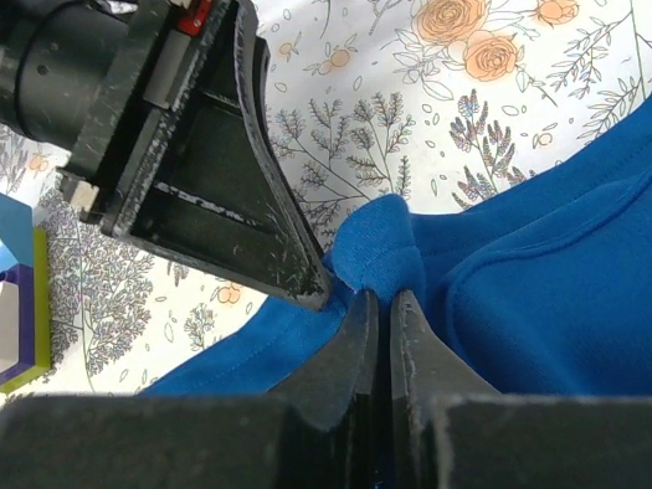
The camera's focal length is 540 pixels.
### What's the depth of pixel (86,116) in this frame? (Unit: centimeters) Leave out the unit.
20.3

### What's the additional depth of pixel (588,45) compared with pixel (85,134)? (Unit: centimeters) Leave out the unit.
4.6

### What depth does the camera see pixel (439,41) at? (Unit: centimeters) Leave out the unit.
27.6

### Is pixel (451,101) in front of pixel (407,309), as seen from the camera? Reply YES or NO.
NO.

### Please estimate how far pixel (439,41) lies from pixel (86,116). (Unit: centimeters) Leave out the unit.
17.4

